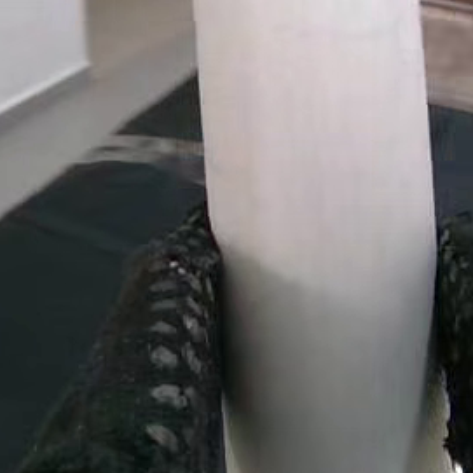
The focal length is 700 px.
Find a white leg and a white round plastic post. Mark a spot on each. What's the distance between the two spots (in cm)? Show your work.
White leg: at (311, 182), depth: about 8.2 cm
White round plastic post: at (311, 145), depth: about 8.1 cm
Difference across the image: about 0.4 cm
Depth difference = 8.2 - 8.1 = 0.1 cm
Straight-line distance = sqrt(difference across the image^2 + depth difference^2) = sqrt(0.4^2 + 0.1^2) = 0.4 cm
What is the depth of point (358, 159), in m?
0.082
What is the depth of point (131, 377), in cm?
6.3
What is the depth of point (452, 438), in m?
0.081
